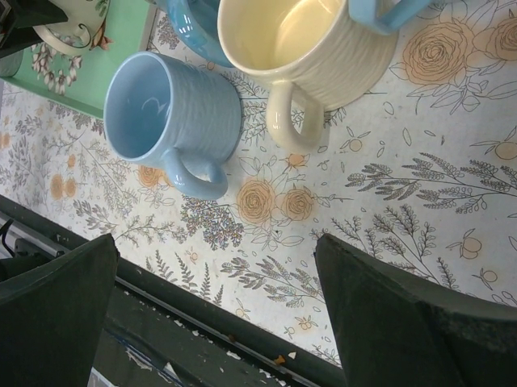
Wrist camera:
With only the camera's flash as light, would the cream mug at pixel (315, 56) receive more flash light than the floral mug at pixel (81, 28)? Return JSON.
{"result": "yes"}
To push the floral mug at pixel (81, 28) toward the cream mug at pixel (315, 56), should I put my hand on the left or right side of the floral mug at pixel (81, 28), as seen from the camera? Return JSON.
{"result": "left"}
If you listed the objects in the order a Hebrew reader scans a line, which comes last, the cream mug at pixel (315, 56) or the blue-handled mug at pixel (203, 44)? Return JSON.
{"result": "the blue-handled mug"}
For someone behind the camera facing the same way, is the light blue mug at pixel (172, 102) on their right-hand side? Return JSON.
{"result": "no"}
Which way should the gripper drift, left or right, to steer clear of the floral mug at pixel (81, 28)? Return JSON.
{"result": "right"}
